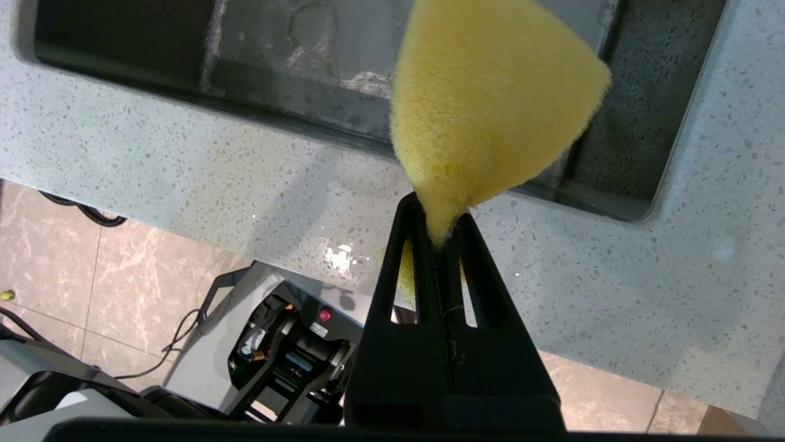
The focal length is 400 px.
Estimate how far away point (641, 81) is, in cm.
33.4
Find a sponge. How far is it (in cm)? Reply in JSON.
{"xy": [500, 86], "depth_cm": 10.2}
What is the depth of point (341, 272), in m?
0.300
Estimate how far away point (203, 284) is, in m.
1.320
